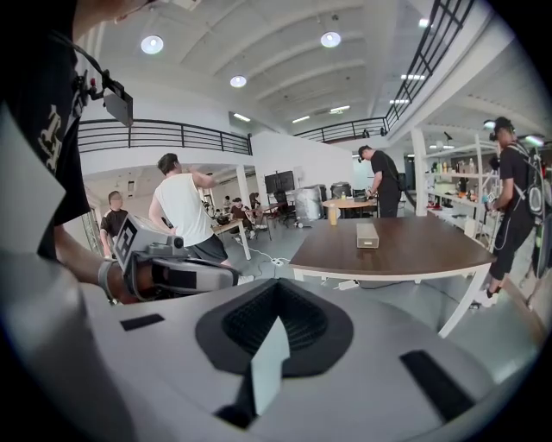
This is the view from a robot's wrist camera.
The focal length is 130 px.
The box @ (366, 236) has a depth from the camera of 25.9 in.
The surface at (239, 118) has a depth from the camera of 239.7 in.
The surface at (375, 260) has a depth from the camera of 21.2 in.
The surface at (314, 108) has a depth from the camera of 250.8 in.
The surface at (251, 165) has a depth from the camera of 211.5 in.
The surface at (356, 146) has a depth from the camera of 175.3 in.
